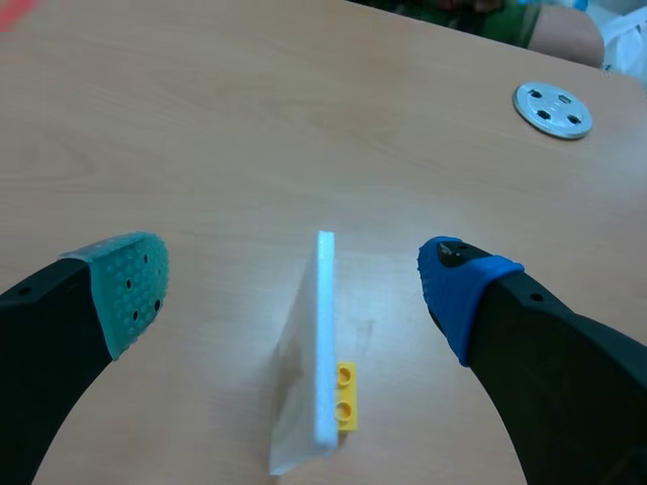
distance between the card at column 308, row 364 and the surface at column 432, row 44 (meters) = 0.396
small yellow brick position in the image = column 345, row 395
